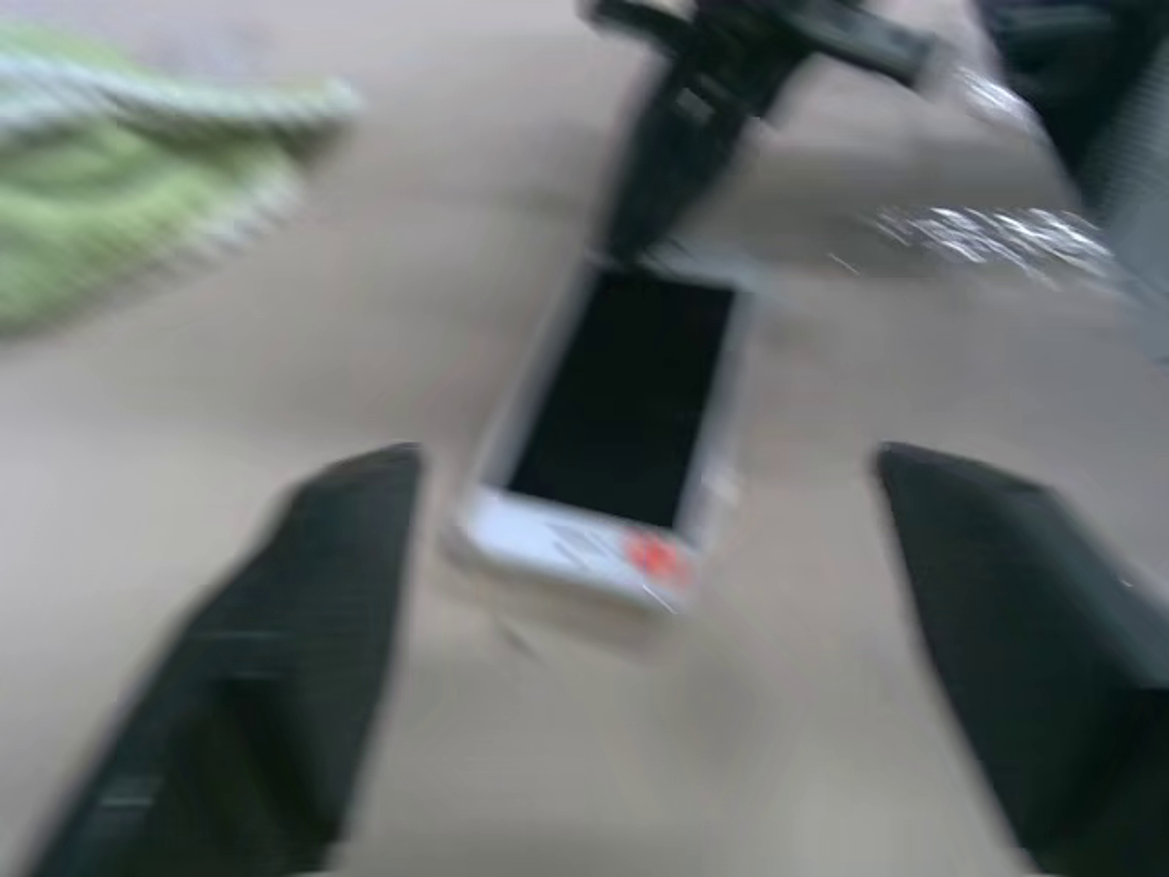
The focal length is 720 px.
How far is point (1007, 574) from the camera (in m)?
0.072
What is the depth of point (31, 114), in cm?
19.2
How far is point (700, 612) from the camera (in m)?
0.168
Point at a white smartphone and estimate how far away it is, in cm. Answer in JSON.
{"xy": [598, 483], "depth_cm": 18.5}
